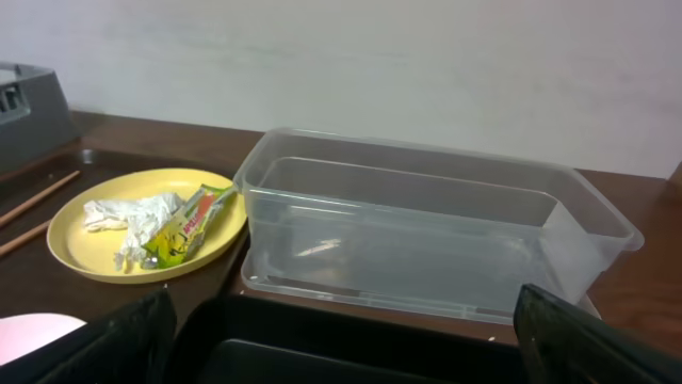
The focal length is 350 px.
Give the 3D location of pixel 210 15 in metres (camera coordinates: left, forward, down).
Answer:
(0.196, 0.528, -0.269)

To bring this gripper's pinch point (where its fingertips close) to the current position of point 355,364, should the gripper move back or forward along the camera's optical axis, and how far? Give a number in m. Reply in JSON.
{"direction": "forward", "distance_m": 0.159}

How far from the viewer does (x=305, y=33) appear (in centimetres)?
53.1

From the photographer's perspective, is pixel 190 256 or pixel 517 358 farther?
pixel 190 256

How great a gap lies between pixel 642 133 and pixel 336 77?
1.697ft

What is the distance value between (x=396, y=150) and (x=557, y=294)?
19.6 centimetres

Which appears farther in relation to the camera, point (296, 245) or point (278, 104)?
point (278, 104)

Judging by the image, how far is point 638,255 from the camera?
0.409 metres

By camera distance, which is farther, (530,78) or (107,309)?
(530,78)

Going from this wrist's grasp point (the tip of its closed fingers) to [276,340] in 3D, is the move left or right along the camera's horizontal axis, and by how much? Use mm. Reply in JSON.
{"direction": "left", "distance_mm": 46}

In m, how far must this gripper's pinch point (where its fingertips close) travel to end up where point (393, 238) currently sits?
0.187

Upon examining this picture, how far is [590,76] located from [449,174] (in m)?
0.354

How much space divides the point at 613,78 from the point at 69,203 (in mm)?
749

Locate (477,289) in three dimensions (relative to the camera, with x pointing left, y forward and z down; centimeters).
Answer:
(-12.2, 30.0, 8.6)

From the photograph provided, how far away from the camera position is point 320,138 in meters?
0.364

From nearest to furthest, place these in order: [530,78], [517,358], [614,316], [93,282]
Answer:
[517,358] < [93,282] < [614,316] < [530,78]

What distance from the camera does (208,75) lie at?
576 mm

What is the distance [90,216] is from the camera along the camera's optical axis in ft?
1.177

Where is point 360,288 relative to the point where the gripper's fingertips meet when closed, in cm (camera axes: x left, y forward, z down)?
(-2.1, 21.9, 5.4)

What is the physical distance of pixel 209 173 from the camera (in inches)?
16.96

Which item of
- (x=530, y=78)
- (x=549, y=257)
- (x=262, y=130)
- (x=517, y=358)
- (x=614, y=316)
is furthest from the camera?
(x=262, y=130)

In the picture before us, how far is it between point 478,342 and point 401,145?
0.668 feet

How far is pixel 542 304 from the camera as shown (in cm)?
8.1

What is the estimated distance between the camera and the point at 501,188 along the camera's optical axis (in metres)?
0.370

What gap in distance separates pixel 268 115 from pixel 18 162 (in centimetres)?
34.8

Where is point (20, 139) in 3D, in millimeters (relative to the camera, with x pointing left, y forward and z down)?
(419, 453, -68)

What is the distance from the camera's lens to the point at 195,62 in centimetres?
56.6
